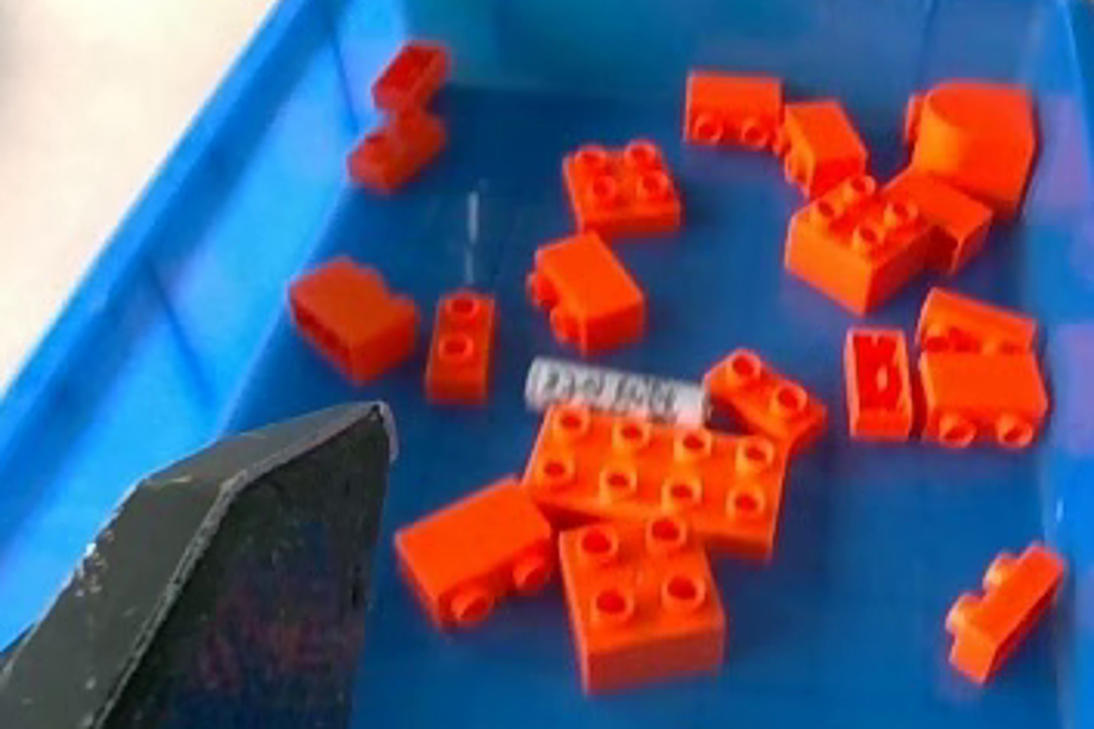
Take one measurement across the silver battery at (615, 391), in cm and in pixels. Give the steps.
Physical span ≈ 4.2 cm
Edge pixels: (526, 382), (701, 401)
Span in pixels = √((701 − 526)² + (401 − 382)²) = 176 px
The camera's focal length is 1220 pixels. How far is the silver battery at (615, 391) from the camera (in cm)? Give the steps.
Distance from the camera = focal length × physical span / span in pixels = 1220 × 4.2 / 176 = 29.1 cm
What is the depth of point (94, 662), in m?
0.06
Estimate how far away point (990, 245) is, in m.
0.34
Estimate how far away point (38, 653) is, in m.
0.06
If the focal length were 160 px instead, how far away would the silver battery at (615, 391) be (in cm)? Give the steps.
Distance from the camera = focal length × physical span / span in pixels = 160 × 4.2 / 176 = 3.8 cm
